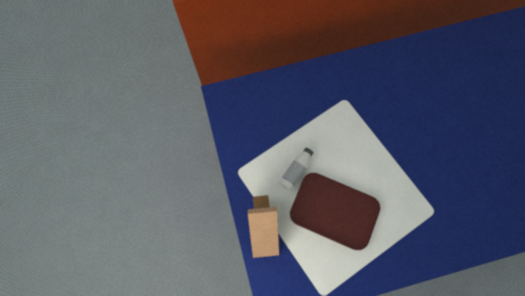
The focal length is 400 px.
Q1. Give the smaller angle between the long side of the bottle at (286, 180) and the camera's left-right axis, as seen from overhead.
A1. Approximately 55 deg.

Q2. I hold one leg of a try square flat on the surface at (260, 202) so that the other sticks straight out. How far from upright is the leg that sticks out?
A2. Approximately 0 deg.

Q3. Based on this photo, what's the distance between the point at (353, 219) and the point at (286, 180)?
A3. Approximately 8.9 in.

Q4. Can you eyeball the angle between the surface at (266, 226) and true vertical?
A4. Approximately 34 deg.

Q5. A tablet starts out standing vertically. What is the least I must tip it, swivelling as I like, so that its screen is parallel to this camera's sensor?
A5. Approximately 75 deg.

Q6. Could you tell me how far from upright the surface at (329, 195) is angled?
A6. Approximately 90 deg.

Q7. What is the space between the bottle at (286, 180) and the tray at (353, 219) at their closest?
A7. Approximately 0.4 in.

